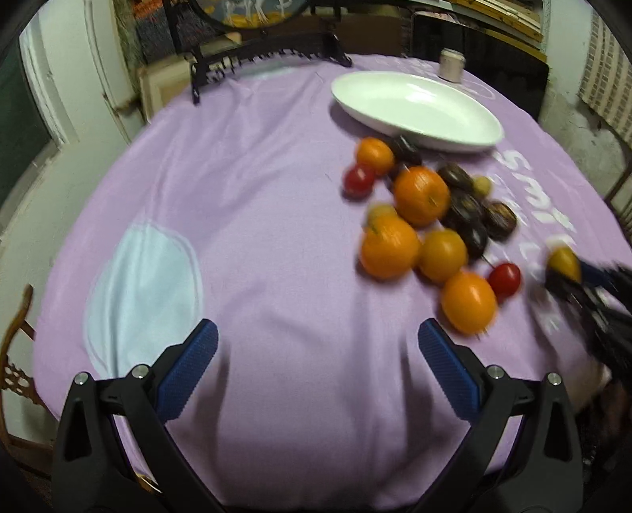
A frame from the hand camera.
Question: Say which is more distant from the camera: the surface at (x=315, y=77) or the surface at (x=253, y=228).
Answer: surface at (x=315, y=77)

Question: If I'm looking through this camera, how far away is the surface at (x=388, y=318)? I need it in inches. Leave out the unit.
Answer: 5.8

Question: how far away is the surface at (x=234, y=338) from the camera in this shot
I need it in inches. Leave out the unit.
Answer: 5.6

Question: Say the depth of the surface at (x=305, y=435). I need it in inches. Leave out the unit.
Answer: 4.2

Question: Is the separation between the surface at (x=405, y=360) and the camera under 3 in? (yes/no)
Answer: no

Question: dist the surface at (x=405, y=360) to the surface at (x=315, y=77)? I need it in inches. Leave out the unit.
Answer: 20.6

